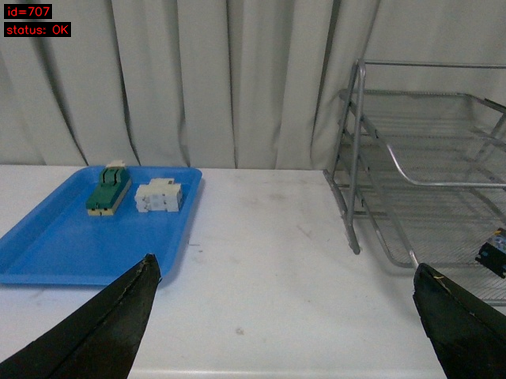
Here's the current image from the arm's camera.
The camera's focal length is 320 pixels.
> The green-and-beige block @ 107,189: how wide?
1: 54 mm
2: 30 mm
1: 54 mm
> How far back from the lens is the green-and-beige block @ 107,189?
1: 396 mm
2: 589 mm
2: 589 mm
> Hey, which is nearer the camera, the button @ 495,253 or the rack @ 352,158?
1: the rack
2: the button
2: the button
